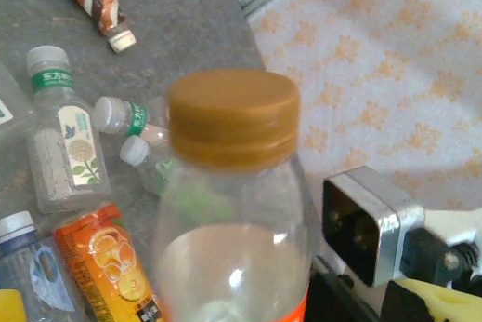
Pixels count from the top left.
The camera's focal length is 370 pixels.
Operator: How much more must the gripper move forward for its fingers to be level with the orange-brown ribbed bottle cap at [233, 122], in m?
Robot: 0.024 m or so.
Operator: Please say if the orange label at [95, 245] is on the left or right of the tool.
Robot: Left, that's it.
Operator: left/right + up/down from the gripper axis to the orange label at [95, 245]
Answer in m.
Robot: Move 0.092 m to the left and 0.130 m down.
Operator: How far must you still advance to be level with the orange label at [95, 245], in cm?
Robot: 18.3 cm from the fingertips.
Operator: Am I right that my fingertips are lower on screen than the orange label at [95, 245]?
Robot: Yes.
